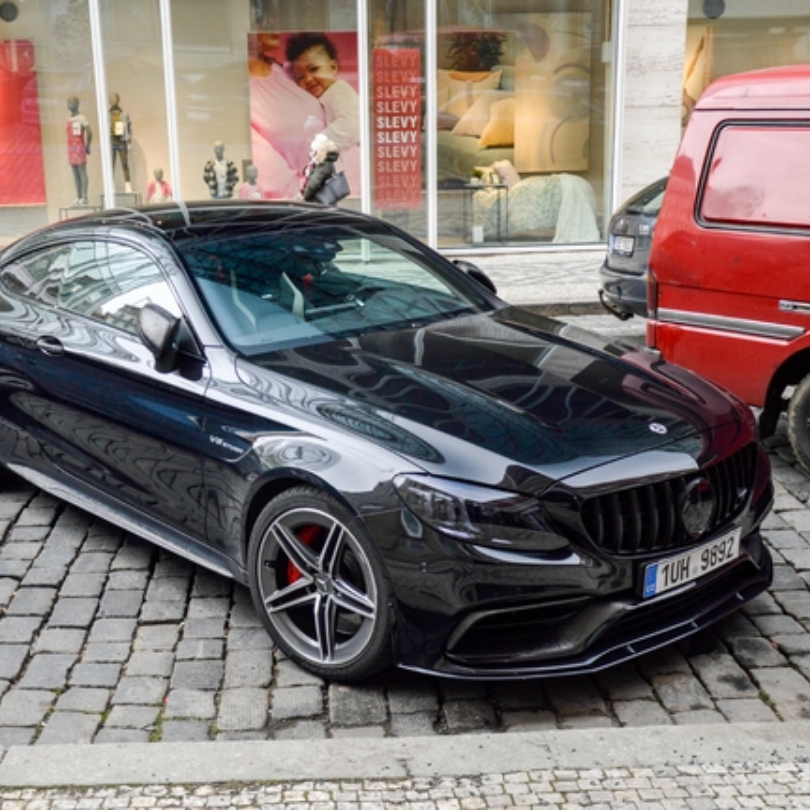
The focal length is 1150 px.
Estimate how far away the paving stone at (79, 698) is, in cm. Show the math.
Opposite edges: (59, 697), (108, 702)
Physical size ≈ 17.4 cm
Apparent size = √((108 - 59)² + (702 - 697)²) = 49 px
Distance = focal length × physical size / apparent size = 1150 × 17.4 / 49 = 408.4 cm
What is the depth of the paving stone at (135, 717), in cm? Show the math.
Opposite edges: (107, 716), (158, 716)
Physical size ≈ 17.6 cm
Apparent size = 158 - 107 = 51 px
Distance = focal length × physical size / apparent size = 1150 × 17.6 / 51 = 396.9 cm
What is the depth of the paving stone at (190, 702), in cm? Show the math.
Opposite edges: (164, 702), (215, 705)
Physical size ≈ 17.8 cm
Apparent size = √((215 - 164)² + (705 - 702)²) = 51 px
Distance = focal length × physical size / apparent size = 1150 × 17.8 / 51 = 401.4 cm
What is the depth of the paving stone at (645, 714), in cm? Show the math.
Opposite edges: (615, 714), (665, 711)
Physical size ≈ 17.1 cm
Apparent size = √((665 - 615)² + (714 - 711)²) = 50 px
Distance = focal length × physical size / apparent size = 1150 × 17.1 / 50 = 393.3 cm
